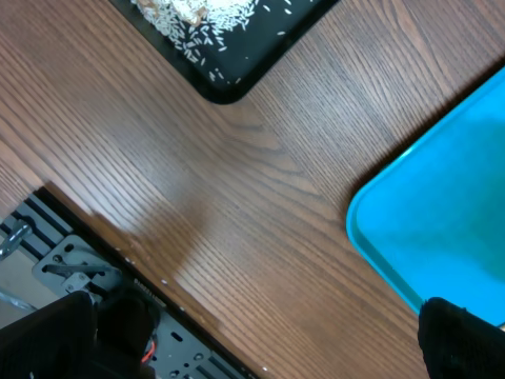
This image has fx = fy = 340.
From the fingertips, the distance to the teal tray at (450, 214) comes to 33.6 cm.
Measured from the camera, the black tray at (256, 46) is 30.2 cm away.
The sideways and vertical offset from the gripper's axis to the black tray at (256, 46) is 0.3 cm left and 5.4 cm up.
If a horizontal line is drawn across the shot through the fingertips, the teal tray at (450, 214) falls above it.
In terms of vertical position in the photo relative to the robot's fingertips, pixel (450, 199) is further up.
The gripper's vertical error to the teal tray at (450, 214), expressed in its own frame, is 10.9 cm down.
